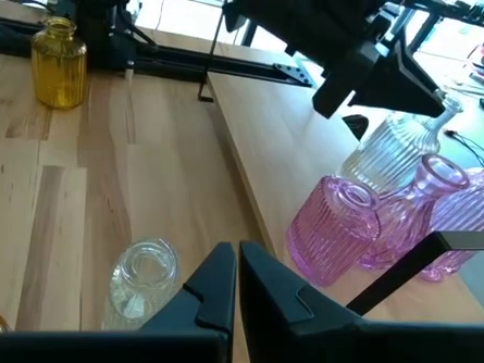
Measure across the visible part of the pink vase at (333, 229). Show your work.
Physical span ≈ 6.1 cm
Opposite edges: (303, 207), (363, 252)
Span in pixels = √((363 - 303)² + (252 - 207)²) = 75 px
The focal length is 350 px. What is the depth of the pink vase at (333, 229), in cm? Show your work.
Depth = focal length · physical span / span in pixels = 350 · 6.1 / 75 = 28.5 cm
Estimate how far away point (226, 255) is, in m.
0.092
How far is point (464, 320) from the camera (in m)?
0.313
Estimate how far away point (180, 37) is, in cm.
66.5
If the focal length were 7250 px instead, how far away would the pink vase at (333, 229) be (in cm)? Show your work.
Depth = focal length · physical span / span in pixels = 7250 · 6.1 / 75 = 589.7 cm
